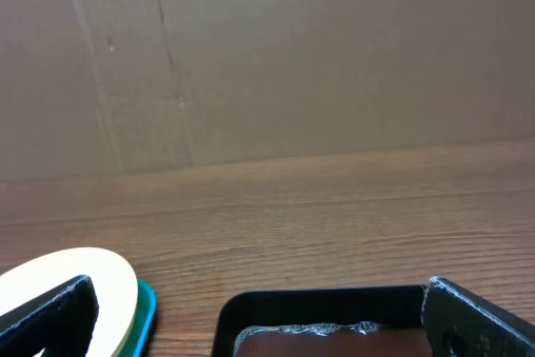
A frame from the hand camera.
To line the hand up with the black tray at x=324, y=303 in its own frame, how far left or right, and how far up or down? 53 mm to the right and 143 mm down
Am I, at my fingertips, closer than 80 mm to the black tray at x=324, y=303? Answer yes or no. No
